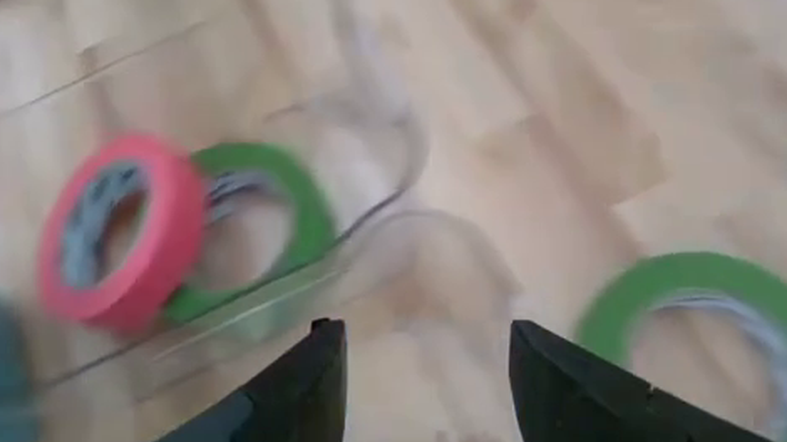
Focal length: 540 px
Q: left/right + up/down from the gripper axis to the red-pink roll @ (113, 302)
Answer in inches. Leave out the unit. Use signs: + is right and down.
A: (-5.9, 2.5)
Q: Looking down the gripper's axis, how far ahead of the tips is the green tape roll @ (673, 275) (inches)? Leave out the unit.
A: 6.1
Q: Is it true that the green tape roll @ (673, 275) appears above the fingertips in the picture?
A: yes
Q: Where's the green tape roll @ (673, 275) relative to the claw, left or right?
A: right
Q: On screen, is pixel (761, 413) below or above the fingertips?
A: below
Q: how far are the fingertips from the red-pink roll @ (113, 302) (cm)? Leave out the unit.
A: 22.7
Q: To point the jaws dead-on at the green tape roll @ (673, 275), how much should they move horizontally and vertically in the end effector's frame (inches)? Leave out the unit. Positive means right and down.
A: (5.3, 1.8)
